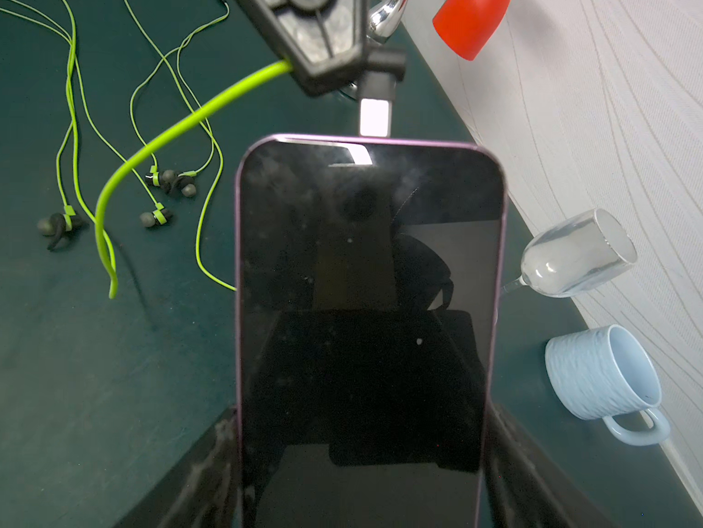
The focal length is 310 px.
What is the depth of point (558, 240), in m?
0.32
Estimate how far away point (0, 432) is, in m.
0.18
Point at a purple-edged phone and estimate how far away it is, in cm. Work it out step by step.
Position in the image: (372, 223)
Edges: (237, 331), (493, 331)
Size in the image = 493 − 237 = 256 px
Actual size ≈ 6.6 cm
Distance from the camera = focal length × actual size / size in the image = 310 × 6.6 / 256 = 8.0 cm
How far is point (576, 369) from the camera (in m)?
0.40
